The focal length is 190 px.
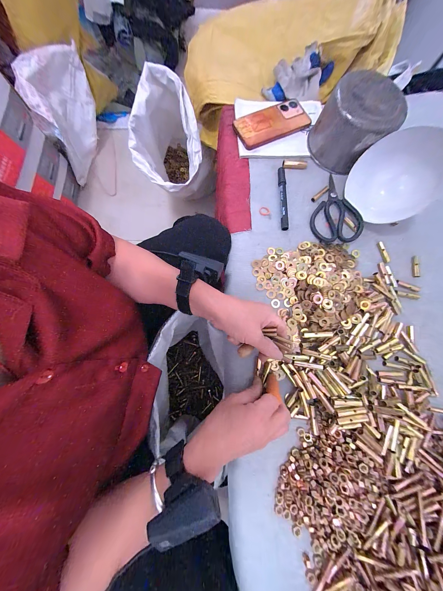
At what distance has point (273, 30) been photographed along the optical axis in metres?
0.520

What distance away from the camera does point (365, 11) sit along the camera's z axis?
50.7 cm

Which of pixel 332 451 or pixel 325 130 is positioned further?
pixel 325 130

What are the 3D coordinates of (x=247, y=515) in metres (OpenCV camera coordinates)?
(0.039, 0.325, 0.288)

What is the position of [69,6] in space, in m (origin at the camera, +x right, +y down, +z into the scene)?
(-0.442, -0.838, 0.565)

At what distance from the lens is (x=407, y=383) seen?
330 mm

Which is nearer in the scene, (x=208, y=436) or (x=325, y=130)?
(x=208, y=436)

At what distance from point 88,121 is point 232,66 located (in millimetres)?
577

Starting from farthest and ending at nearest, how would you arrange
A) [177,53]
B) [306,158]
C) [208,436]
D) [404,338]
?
[177,53]
[306,158]
[404,338]
[208,436]

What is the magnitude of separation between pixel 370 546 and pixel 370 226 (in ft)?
1.653

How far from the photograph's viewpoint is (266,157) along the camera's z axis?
1.337 feet

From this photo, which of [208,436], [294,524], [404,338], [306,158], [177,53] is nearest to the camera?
[208,436]

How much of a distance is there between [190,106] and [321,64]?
0.339 m

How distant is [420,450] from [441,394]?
0.101 metres

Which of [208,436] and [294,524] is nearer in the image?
[208,436]

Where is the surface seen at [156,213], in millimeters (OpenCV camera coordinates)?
(-281, -354, 840)

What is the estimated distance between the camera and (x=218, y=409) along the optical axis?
0.272 m

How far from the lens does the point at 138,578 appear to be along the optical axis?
0.283 meters

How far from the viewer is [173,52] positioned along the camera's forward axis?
762 mm

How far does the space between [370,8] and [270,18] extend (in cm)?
26.6

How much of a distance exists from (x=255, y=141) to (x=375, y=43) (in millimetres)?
425

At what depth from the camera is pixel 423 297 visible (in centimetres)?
36.6

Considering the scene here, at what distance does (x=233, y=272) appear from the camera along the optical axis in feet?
1.204
